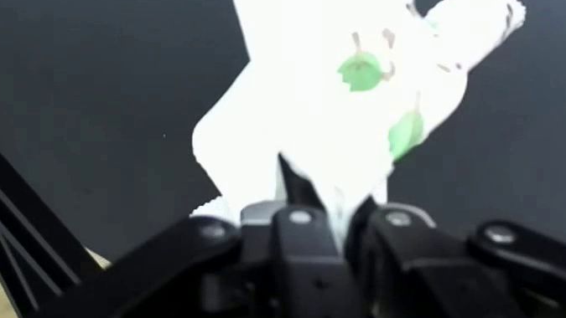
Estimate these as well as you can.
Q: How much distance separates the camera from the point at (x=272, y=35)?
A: 17.1 centimetres
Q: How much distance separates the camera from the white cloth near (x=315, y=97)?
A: 17.1 centimetres
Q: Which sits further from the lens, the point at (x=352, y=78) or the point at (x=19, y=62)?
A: the point at (x=19, y=62)
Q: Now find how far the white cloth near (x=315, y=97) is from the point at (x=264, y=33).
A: 2.3 centimetres
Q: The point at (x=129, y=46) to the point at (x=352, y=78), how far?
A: 37.1 centimetres
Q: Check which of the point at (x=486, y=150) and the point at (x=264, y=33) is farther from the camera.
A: the point at (x=486, y=150)
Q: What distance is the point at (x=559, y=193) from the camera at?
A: 50.0 centimetres
